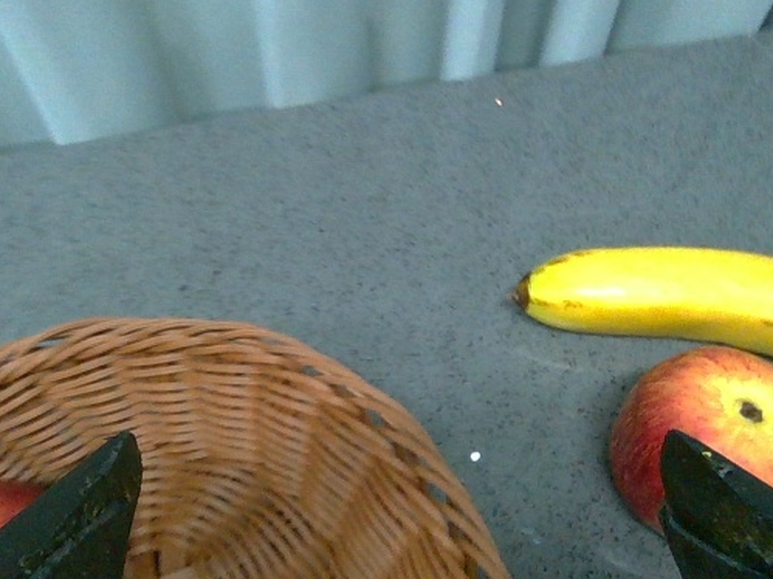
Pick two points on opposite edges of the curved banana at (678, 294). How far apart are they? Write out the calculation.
Real size: about 4.1 cm
Edge pixels: (671, 336), (688, 247)
Size in the image = sqrt((688 - 671)^2 + (336 - 247)^2) = 91 px
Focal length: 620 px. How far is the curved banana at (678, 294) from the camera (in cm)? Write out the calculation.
Depth = focal length * real size / size in the image = 620 * 4.1 / 91 = 27.9 cm
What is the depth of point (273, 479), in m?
0.244
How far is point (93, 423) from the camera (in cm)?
23.9
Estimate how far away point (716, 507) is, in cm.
8.7
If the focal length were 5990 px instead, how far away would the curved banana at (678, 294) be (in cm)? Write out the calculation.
Depth = focal length * real size / size in the image = 5990 * 4.1 / 91 = 269.9 cm
